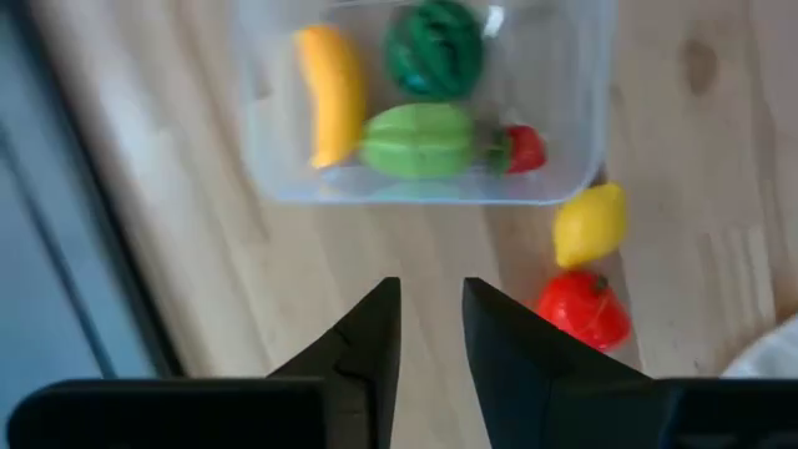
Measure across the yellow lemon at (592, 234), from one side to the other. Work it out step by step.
Real size ≈ 4.4 cm
Edge pixels: (579, 194), (600, 258)
Size in pixels = √((600 − 579)² + (258 − 194)²) = 67 px
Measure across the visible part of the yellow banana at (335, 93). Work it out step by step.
Real size ≈ 3.9 cm
Edge pixels: (309, 97), (366, 90)
Size in pixels = √((366 − 309)² + (97 − 90)²) = 57 px
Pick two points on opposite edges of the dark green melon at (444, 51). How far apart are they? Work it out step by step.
Real size ≈ 5.8 cm
Edge pixels: (385, 51), (483, 51)
Size in pixels = 483 − 385 = 98 px
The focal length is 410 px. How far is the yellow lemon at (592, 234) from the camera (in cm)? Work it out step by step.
Depth = focal length × real size ÷ size in pixels = 410 × 4.4 ÷ 67 = 26.9 cm
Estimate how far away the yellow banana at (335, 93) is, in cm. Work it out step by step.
Depth = focal length × real size ÷ size in pixels = 410 × 3.9 ÷ 57 = 28.1 cm
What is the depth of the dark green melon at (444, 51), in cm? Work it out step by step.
Depth = focal length × real size ÷ size in pixels = 410 × 5.8 ÷ 98 = 24.3 cm
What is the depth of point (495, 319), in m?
0.079
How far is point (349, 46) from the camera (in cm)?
27.7
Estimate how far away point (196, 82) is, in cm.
32.4
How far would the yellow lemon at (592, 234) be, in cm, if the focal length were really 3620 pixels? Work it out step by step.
Depth = focal length × real size ÷ size in pixels = 3620 × 4.4 ÷ 67 = 237.7 cm
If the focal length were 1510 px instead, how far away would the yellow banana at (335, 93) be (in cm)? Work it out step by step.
Depth = focal length × real size ÷ size in pixels = 1510 × 3.9 ÷ 57 = 103.3 cm
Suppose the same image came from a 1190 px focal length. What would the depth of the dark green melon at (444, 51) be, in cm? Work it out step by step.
Depth = focal length × real size ÷ size in pixels = 1190 × 5.8 ÷ 98 = 70.4 cm
